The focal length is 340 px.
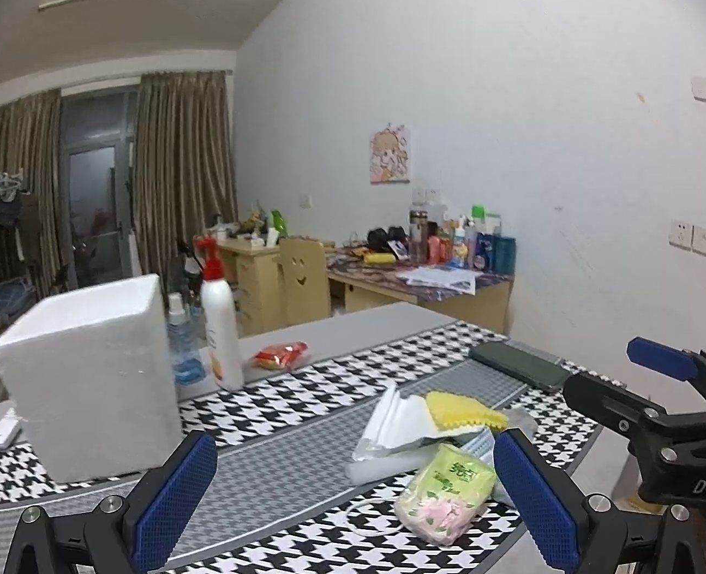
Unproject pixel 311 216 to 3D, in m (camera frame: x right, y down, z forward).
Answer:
(-0.298, -0.509, 2.381)

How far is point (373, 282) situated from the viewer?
3.332ft

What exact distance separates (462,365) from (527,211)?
92.2cm

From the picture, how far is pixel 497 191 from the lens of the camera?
4.033 ft

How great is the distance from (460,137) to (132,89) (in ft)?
11.982

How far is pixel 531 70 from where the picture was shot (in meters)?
0.980

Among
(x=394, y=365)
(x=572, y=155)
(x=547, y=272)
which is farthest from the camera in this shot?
(x=547, y=272)

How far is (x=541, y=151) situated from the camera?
1045 millimetres

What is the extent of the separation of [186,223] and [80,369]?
366.8cm

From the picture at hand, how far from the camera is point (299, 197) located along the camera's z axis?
2474 mm

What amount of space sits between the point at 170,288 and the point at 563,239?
11.048 ft

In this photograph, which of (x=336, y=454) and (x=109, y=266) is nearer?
(x=336, y=454)

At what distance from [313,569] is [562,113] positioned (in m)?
1.391

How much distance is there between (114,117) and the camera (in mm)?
2736

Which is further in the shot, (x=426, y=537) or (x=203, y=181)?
(x=203, y=181)

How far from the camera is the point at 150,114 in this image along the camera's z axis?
2.864m

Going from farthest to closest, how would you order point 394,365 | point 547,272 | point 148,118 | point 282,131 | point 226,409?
1. point 148,118
2. point 282,131
3. point 547,272
4. point 394,365
5. point 226,409

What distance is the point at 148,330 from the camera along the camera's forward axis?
9.48 inches

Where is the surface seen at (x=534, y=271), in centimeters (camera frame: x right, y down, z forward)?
(68.7, -7.6, 115.0)

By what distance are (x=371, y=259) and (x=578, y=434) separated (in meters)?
1.075

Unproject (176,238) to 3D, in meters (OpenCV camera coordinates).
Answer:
(-1.932, -0.593, 3.331)

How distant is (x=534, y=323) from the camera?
45.84 inches

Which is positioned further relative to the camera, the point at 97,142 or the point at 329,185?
the point at 97,142
